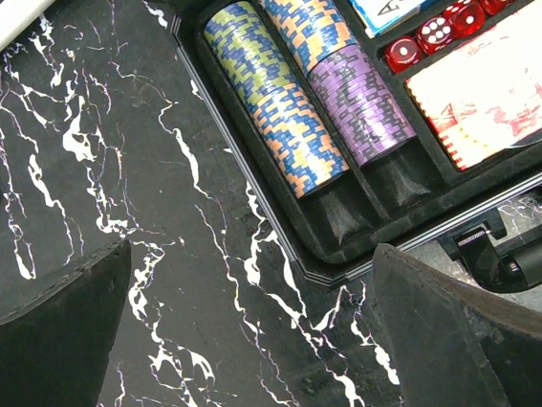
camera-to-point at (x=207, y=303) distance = 12.9 inches
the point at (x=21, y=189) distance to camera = 14.8 inches
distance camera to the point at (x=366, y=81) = 9.8 inches
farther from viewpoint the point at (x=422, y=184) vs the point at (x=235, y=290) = The point at (x=235, y=290)
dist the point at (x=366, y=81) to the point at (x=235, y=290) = 7.1 inches
